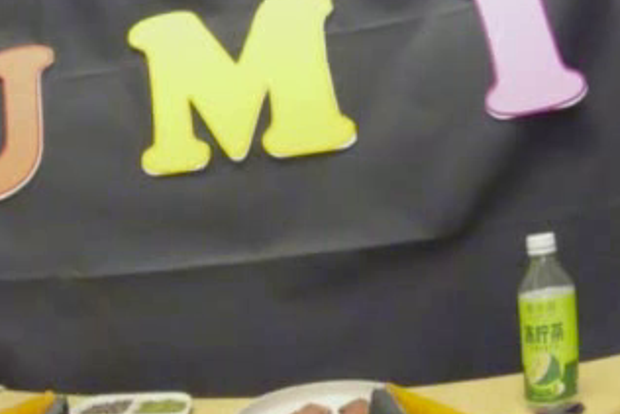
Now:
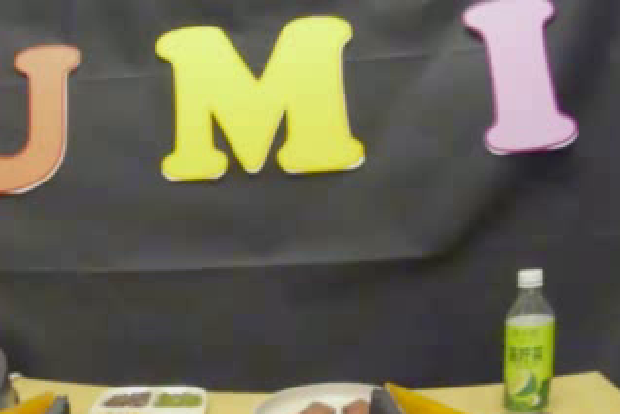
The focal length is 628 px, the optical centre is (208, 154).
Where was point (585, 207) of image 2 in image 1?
[604, 170]
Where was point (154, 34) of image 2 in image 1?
[125, 24]
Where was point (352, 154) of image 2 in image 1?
[342, 132]
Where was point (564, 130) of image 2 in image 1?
[571, 87]
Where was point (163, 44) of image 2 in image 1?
[136, 33]
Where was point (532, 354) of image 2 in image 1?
[551, 332]
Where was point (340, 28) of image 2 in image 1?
[318, 0]
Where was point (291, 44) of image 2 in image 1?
[268, 21]
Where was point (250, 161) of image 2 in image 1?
[234, 149]
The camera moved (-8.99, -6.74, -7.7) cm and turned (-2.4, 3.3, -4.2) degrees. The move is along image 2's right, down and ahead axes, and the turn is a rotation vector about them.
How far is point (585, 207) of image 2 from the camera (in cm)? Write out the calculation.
In image 1: (604, 170)
Lens distortion: too large to triangulate
Depth ≈ 94.5 cm
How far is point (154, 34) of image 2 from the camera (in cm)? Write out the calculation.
In image 1: (125, 24)
Lens distortion: too large to triangulate
Depth ≈ 116.5 cm
